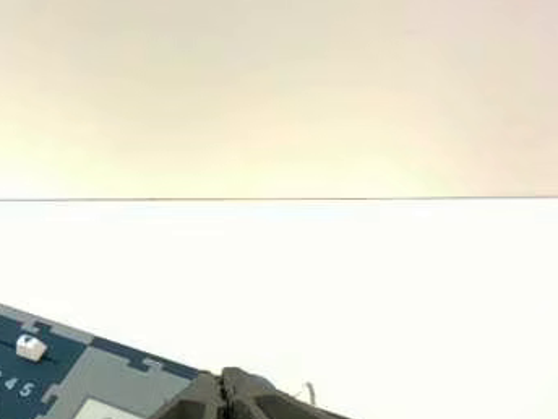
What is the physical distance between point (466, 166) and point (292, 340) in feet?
0.752

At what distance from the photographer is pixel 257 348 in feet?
1.868

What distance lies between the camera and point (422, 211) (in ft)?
2.210

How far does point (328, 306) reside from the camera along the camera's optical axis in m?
0.597

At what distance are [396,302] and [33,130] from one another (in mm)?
401

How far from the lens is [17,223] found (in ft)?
2.390

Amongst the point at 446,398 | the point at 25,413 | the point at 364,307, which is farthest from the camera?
the point at 364,307

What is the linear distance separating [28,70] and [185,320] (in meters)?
0.286

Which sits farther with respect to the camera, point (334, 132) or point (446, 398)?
point (334, 132)

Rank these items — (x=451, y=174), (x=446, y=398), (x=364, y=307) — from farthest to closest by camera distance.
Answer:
(x=451, y=174)
(x=364, y=307)
(x=446, y=398)

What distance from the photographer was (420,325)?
0.571 metres

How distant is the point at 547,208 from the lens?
2.157 feet

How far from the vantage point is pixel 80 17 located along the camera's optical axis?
60.8cm

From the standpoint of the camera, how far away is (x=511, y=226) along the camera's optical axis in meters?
0.645

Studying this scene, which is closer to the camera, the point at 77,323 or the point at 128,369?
the point at 128,369

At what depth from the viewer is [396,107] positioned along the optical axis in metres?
0.626

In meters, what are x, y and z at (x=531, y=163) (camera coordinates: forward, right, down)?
(0.646, 0.216, -0.038)

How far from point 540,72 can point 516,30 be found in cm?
4.3

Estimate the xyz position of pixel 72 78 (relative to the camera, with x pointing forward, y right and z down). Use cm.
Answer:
(65.0, -19.9, -12.5)

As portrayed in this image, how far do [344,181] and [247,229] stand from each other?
104mm

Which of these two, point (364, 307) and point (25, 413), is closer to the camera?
point (25, 413)

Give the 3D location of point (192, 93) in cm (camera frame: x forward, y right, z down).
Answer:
(64.4, -8.2, -10.6)

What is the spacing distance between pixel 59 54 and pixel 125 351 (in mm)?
313
